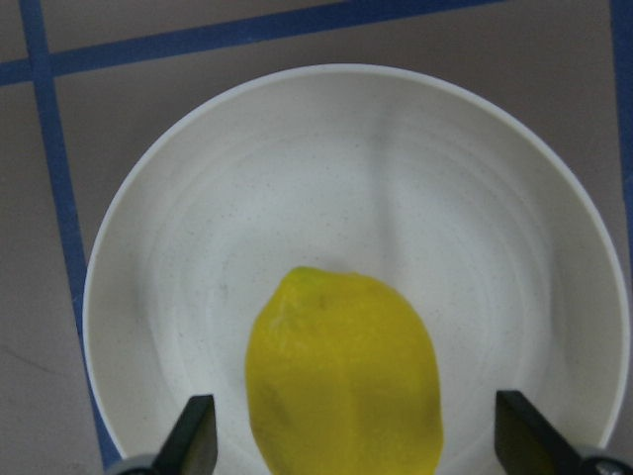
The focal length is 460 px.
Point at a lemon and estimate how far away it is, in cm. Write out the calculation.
Pixel: (343, 380)
Opposite edges: (245, 371), (437, 371)
Size in the image = 437 - 245 = 192 px
Real size: about 6.2 cm
Distance from the camera = focal length * real size / size in the image = 460 * 6.2 / 192 = 14.9 cm
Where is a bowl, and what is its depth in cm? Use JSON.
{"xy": [381, 172], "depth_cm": 18.0}
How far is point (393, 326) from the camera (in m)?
0.141
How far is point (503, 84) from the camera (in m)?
0.175
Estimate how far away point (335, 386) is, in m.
0.136
